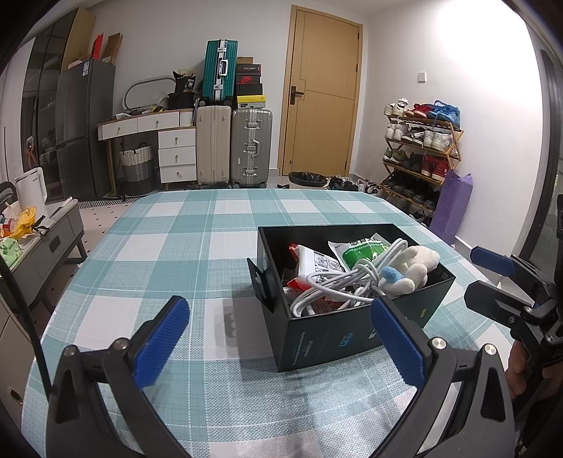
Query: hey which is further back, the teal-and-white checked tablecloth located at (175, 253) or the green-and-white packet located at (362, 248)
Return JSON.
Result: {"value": "teal-and-white checked tablecloth"}
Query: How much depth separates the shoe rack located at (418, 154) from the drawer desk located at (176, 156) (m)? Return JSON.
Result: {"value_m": 0.24}
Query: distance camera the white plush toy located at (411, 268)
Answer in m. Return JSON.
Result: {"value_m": 0.14}
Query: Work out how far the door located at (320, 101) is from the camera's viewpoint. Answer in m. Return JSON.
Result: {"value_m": 2.07}
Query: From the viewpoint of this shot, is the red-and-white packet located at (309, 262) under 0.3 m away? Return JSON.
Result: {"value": true}
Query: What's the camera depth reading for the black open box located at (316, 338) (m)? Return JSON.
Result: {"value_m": 0.13}
